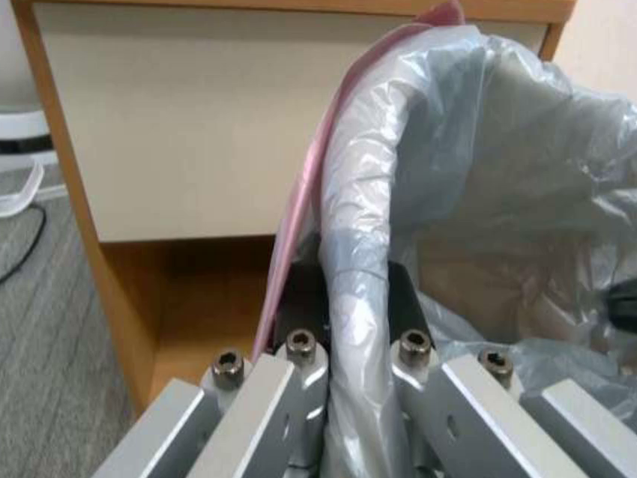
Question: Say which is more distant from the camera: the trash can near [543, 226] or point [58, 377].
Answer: It would be point [58, 377].

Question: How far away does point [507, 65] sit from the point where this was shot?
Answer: About 11.2 centimeters.

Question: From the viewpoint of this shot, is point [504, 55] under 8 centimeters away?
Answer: no

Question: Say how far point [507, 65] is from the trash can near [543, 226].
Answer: Close to 7.6 centimeters.

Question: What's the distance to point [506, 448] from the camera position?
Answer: Roughly 6.5 centimeters from the viewpoint.

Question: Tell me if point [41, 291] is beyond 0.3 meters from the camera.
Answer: yes

